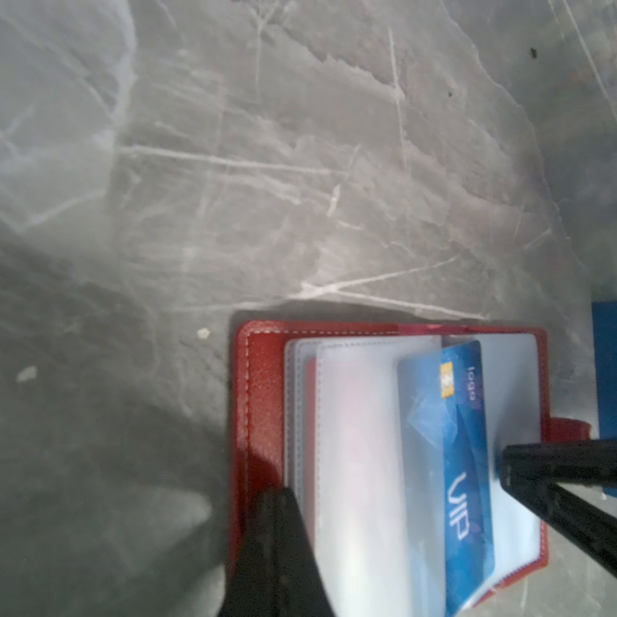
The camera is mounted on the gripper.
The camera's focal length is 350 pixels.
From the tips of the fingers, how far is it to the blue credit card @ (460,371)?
~79 millimeters
